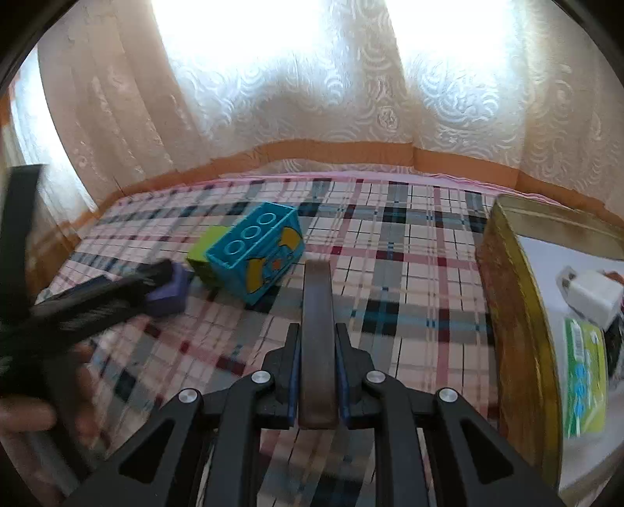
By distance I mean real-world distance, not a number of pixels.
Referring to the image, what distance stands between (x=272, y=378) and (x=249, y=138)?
314 millimetres

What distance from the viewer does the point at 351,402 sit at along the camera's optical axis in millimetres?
68

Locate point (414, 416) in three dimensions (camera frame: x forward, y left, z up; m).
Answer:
(0.061, -0.032, -0.047)

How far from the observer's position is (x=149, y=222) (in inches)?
11.47

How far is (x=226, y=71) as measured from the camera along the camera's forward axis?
0.205 meters

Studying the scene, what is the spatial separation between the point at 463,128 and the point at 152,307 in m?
0.345

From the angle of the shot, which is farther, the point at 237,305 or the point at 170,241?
the point at 170,241

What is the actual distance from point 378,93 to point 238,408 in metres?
0.273

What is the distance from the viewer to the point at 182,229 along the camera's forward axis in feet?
0.838

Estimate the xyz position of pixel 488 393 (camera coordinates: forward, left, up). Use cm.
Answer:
(9.5, -9.8, -7.0)

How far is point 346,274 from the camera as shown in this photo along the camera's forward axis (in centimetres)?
17.1

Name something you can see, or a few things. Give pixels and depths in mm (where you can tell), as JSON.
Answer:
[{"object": "white plug", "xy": [589, 291]}, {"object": "plaid bed", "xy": [410, 281], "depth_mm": 158}, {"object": "green packet", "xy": [584, 383]}, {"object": "gold tin", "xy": [518, 351]}, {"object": "dark brown slab", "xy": [318, 312], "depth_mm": 114}]

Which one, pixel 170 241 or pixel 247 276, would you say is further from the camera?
pixel 170 241

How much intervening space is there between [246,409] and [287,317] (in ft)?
0.311

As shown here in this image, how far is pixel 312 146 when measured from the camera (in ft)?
0.926

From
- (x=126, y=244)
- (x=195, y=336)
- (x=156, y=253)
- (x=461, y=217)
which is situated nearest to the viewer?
(x=195, y=336)

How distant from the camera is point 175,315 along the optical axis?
6.62 inches

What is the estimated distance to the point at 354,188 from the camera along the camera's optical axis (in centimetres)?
24.4
